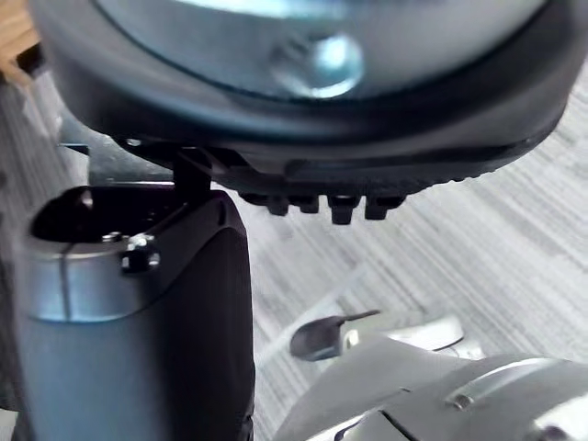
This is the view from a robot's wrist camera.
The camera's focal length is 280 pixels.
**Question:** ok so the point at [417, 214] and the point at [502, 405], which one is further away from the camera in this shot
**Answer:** The point at [417, 214]

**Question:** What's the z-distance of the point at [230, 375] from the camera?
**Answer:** 0.069 m

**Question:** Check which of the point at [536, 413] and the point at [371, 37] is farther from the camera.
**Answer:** The point at [536, 413]

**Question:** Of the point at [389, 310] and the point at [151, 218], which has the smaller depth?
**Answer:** The point at [151, 218]

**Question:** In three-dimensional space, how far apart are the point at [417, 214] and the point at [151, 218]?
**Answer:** 0.586 m

